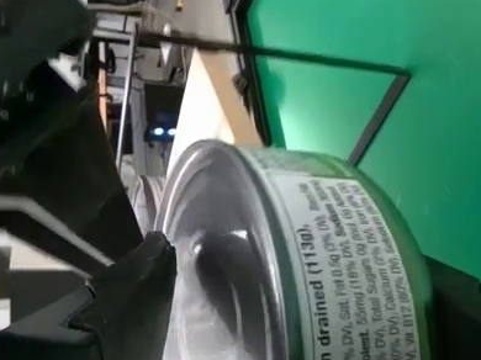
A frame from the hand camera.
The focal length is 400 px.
Measured left/right from the fingertips, the tin near [306, 285] sits 0.003 metres right.
